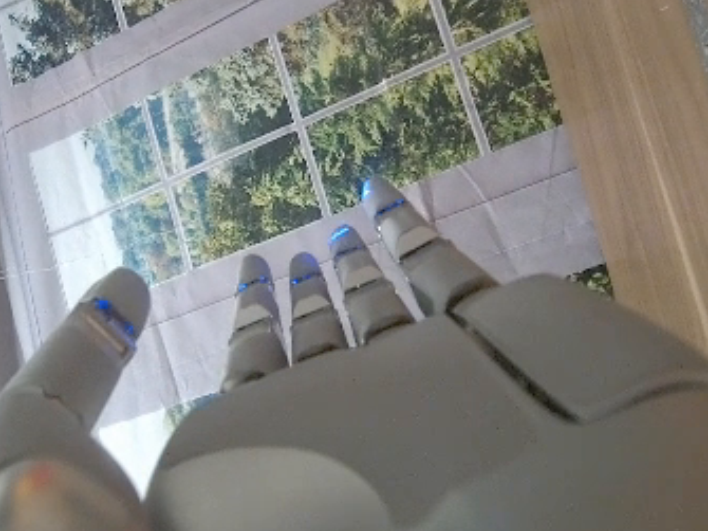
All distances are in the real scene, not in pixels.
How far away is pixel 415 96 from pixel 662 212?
0.28m

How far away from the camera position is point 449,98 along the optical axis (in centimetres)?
57.2

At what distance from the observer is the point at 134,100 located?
0.62 meters

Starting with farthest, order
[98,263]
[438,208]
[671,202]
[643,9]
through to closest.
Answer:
1. [98,263]
2. [438,208]
3. [671,202]
4. [643,9]

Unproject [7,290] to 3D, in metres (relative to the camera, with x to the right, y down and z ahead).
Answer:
(-0.513, 0.035, 0.644)

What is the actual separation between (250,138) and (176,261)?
18.1 centimetres

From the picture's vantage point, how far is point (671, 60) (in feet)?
1.10

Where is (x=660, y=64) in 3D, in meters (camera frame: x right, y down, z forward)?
(0.208, -0.128, 0.349)

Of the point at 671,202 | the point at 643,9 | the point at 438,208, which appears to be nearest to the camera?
the point at 643,9

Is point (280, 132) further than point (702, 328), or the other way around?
point (280, 132)

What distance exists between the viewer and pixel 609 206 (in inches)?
19.79

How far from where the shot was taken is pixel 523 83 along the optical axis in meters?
0.56

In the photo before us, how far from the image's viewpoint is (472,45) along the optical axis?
56.7 centimetres

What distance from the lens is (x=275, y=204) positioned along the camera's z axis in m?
0.60

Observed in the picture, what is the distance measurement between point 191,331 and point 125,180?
0.704ft

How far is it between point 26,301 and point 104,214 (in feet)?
0.56

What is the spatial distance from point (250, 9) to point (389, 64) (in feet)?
0.65

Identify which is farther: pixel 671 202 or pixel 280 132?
pixel 280 132

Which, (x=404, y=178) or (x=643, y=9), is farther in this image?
(x=404, y=178)

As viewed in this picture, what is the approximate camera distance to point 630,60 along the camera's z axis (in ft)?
1.25

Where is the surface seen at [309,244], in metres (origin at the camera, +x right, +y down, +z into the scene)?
(-0.060, -0.025, 0.592)

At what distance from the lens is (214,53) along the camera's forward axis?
0.61 m

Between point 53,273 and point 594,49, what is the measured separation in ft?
2.29
